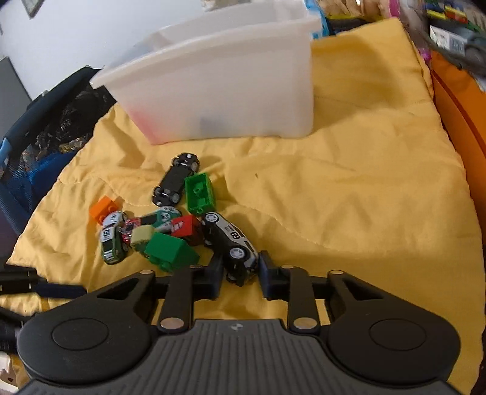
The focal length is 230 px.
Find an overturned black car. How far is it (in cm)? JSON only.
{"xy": [176, 179], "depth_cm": 21.8}
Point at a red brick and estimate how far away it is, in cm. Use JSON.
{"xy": [184, 226], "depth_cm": 17.7}
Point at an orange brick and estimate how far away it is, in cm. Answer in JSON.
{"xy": [103, 210], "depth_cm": 22.5}
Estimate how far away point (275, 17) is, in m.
0.24
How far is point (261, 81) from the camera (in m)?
0.19
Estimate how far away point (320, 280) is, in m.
0.09
